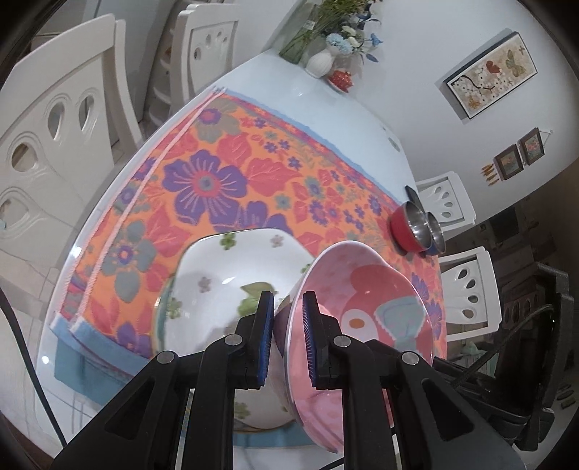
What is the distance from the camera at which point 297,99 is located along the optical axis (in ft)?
1.719

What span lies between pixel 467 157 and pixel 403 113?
526 millimetres

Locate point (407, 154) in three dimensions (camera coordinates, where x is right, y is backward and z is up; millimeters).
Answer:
(679, -1059, 491)

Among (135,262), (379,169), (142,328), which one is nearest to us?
(142,328)

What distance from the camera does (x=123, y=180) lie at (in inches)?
8.12

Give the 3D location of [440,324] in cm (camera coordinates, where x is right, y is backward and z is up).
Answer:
(40.7, -45.8, -22.1)

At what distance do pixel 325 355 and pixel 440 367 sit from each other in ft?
0.519

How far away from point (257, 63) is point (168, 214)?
2.035ft

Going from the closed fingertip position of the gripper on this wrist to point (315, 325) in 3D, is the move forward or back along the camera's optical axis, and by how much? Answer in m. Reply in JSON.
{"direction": "back", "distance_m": 0.042}

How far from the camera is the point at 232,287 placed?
0.211 meters

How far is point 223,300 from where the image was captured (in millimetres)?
203

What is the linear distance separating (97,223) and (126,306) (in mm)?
97

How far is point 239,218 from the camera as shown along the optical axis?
272 millimetres

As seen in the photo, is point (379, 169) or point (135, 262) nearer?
point (135, 262)

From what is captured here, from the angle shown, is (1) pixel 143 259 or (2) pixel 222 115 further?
(2) pixel 222 115

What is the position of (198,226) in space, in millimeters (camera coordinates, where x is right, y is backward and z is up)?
(-101, -238, 18)

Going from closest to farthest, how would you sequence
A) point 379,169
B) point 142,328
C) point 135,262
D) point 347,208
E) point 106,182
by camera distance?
point 142,328
point 135,262
point 106,182
point 347,208
point 379,169

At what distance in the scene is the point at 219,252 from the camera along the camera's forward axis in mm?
198

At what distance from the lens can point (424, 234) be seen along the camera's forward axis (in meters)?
0.466

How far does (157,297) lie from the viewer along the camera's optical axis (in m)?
0.184

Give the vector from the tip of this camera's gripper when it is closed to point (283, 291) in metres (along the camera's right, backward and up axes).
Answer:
(-0.003, -0.111, -0.020)

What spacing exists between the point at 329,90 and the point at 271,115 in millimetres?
498

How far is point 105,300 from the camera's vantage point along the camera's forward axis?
149 mm

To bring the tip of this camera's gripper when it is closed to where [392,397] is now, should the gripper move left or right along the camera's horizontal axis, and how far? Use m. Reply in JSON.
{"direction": "right", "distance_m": 0.039}

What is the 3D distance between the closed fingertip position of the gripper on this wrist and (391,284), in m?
0.089

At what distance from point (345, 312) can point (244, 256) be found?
0.359ft

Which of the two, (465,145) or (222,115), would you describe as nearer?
(222,115)
